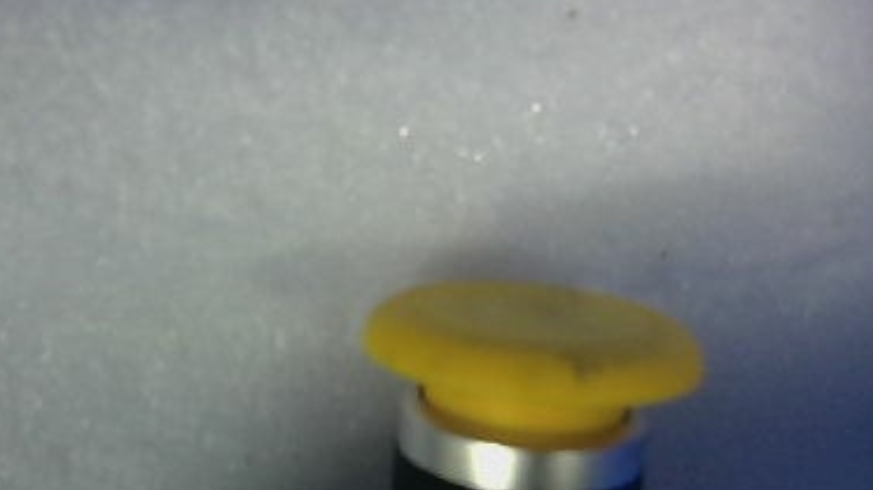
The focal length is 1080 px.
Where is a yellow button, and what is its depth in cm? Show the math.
Position in the image: (540, 365)
Edge pixels: (368, 349), (698, 379)
Apparent size = sqrt((698 - 368)^2 + (379 - 349)^2) = 331 px
Actual size: about 3.7 cm
Distance from the camera = focal length * actual size / apparent size = 1080 * 3.7 / 331 = 12.1 cm
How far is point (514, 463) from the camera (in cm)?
11.6
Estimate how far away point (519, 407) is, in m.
0.117
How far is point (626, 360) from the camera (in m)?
0.115
